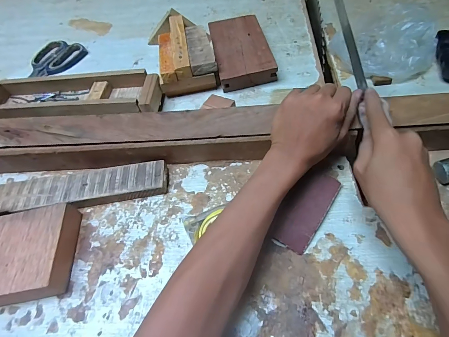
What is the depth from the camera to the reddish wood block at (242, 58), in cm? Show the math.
Edges: (236, 17), (251, 87)
Real size across the line of sight ≈ 12.6 cm
Size in pixels = √((251 - 236)² + (87 - 17)²) = 72 px
Focal length ≈ 290 px
Distance = focal length × real size / size in pixels = 290 × 12.6 / 72 = 50.8 cm
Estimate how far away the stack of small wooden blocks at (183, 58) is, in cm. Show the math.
Edges: (171, 8), (194, 93)
Real size across the line of sight ≈ 15.3 cm
Size in pixels = √((194 - 171)² + (93 - 8)²) = 88 px
Distance = focal length × real size / size in pixels = 290 × 15.3 / 88 = 50.4 cm
